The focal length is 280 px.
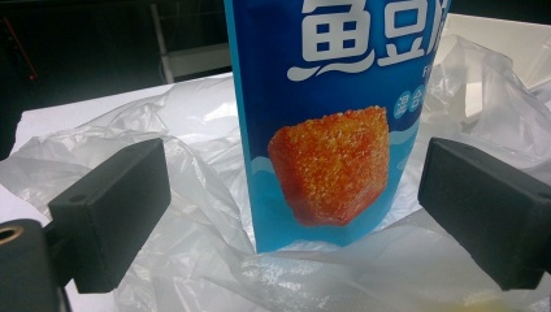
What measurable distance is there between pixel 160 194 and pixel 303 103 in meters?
0.082

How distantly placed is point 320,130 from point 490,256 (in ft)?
0.311

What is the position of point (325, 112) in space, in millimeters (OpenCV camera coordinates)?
(26, -23, 148)

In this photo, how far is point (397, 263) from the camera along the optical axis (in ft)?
0.610

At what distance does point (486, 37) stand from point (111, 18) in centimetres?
177.9

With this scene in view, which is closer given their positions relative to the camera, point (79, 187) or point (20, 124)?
point (79, 187)

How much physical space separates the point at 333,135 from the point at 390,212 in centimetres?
11.1

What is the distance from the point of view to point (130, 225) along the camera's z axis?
7.3 centimetres

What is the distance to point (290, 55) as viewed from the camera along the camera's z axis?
0.417 feet

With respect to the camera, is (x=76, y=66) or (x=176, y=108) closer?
(x=176, y=108)

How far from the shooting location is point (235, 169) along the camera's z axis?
27.4 cm

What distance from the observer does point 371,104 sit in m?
0.156

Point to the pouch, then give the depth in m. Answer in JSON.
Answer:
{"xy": [332, 130], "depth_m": 0.154}

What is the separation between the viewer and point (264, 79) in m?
0.132

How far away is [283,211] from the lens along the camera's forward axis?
0.590 feet

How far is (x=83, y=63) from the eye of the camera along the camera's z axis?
5.377ft

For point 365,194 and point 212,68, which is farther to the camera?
point 212,68

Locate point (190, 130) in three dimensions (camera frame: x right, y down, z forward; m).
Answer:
(-0.076, -0.023, 0.250)
